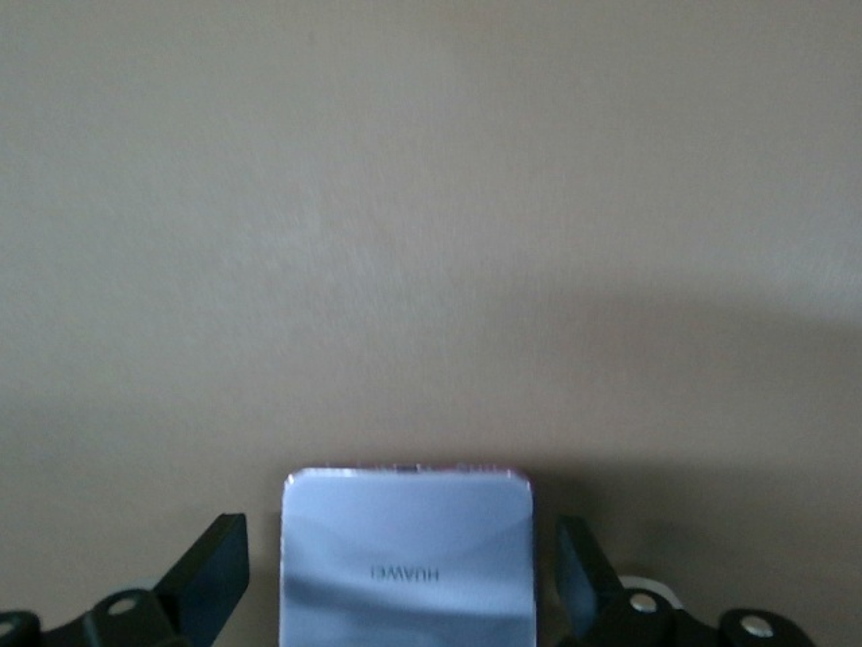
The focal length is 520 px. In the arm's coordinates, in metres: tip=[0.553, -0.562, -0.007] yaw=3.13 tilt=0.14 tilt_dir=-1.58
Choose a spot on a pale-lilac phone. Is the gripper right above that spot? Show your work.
Pale-lilac phone: at (404, 565)
Where the gripper would land: (402, 526)
Error right in the picture ≈ 0.002 m
Error up in the picture ≈ -0.006 m
Picture right, in the arm's axes = (cos(yaw), sin(yaw)) = (cos(3.13), sin(3.13)) = (-1.000, 0.012)
Picture up, in the arm's axes = (-sin(yaw), cos(yaw)) = (-0.012, -1.000)
Move = error right × picture right + error up × picture up = 0.002 × (-1.000, 0.012) + (-0.006) × (-0.012, -1.000) = (-0.002, 0.006) m
Target = tip + move = (0.553, -0.562) + (-0.002, 0.006) = (0.551, -0.556) m
Distance to move = √((-0.002)² + 0.006²) = 0.006 m
Lined up (within 0.02 m)? 0.006 < 0.02, so yes
